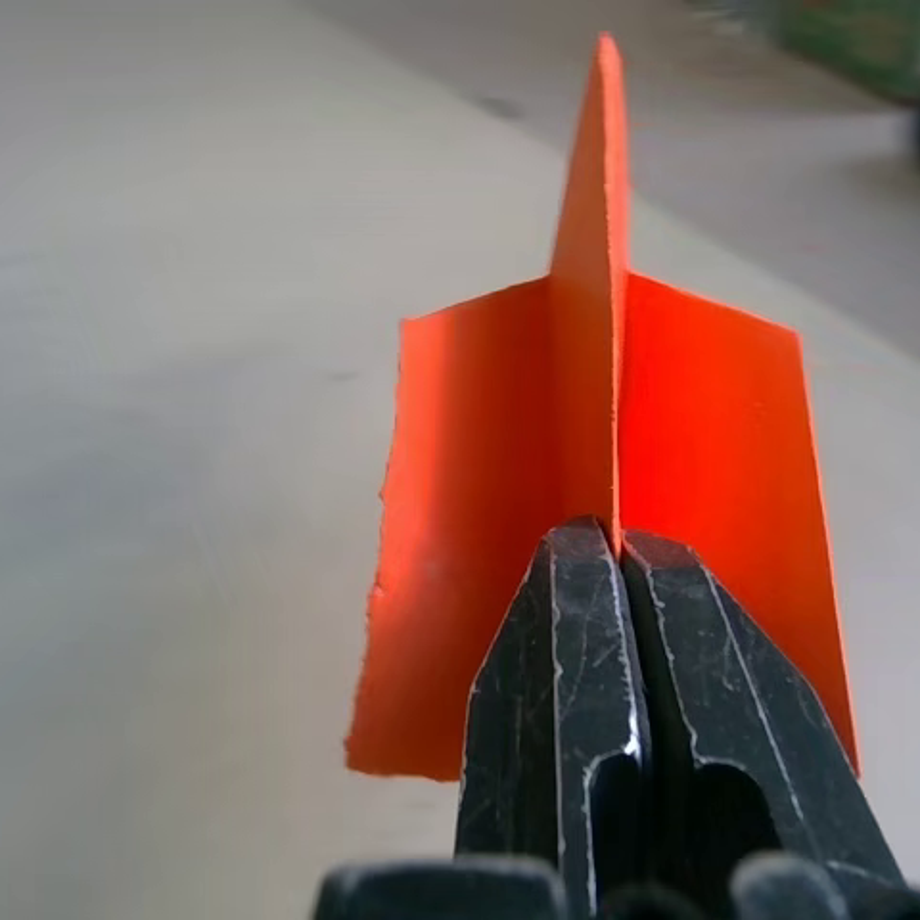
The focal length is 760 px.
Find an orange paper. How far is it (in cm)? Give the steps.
Pixel: (687, 432)
Edge pixels: (398, 413), (805, 396)
Apparent size = sqrt((805 - 398)^2 + (413 - 396)^2) = 407 px
True size ≈ 7.0 cm
Depth = focal length * true size / apparent size = 760 * 7.0 / 407 = 13.1 cm
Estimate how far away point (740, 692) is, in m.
0.065
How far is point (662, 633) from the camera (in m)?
0.069
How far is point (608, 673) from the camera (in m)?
0.065
